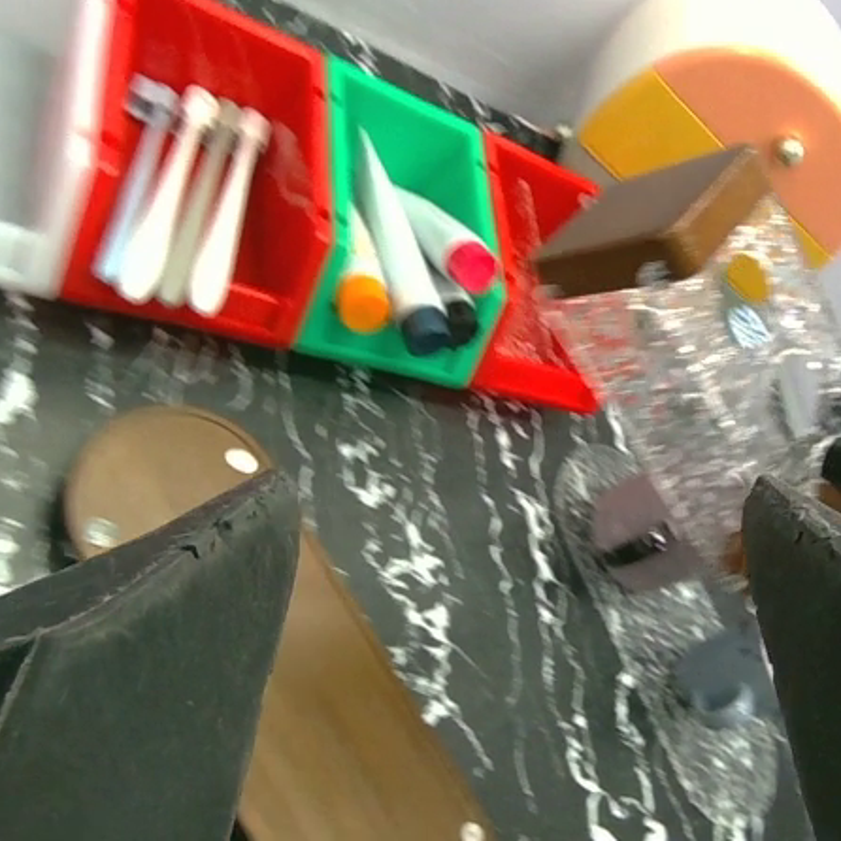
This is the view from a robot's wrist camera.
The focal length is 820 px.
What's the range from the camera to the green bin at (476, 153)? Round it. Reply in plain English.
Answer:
That's 56 cm.
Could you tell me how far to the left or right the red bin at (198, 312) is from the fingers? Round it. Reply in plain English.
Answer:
Roughly 16 cm left.
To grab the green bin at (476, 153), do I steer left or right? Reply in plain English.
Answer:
From what I can see, left.
